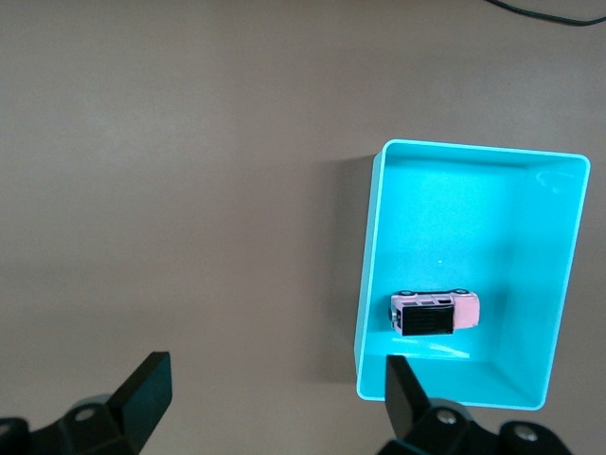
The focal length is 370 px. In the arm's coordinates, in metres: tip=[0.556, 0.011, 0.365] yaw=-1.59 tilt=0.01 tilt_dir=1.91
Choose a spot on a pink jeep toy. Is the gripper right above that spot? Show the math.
Pink jeep toy: pixel (435, 313)
Going straight down, the gripper lands at: (297, 239)
Gap right in the image ≈ 0.184 m
Gap up in the image ≈ -0.094 m
Image right, in the arm's axes = (cos(yaw), sin(yaw)) = (cos(-1.59), sin(-1.59)) = (-0.019, -1.000)
Image up, in the arm's axes = (-sin(yaw), cos(yaw)) = (1.000, -0.019)
Move = gap right × image right + gap up × image up = 0.184 × (-0.019, -1.000) + (-0.094) × (1.000, -0.019) = (-0.097, -0.182) m
Target = tip + move = (0.556, 0.011) + (-0.097, -0.182) = (0.459, -0.171) m
Length of the move = √((-0.097)² + (-0.182)²) = 0.206 m
Lined up (within 0.02 m)? 0.206 ≥ 0.02, so no
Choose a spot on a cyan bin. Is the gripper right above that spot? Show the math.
Cyan bin: pixel (454, 218)
Going straight down, the gripper lands at: (297, 239)
Gap right in the image ≈ 0.228 m
Gap up in the image ≈ 0.028 m
Image right, in the arm's axes = (cos(yaw), sin(yaw)) = (cos(-1.59), sin(-1.59)) = (-0.019, -1.000)
Image up, in the arm's axes = (-sin(yaw), cos(yaw)) = (1.000, -0.019)
Move = gap right × image right + gap up × image up = 0.228 × (-0.019, -1.000) + 0.028 × (1.000, -0.019) = (0.024, -0.229) m
Target = tip + move = (0.556, 0.011) + (0.024, -0.229) = (0.580, -0.218) m
Length of the move = √(0.024² + (-0.229)²) = 0.230 m
Lined up (within 0.02 m)? 0.230 ≥ 0.02, so no
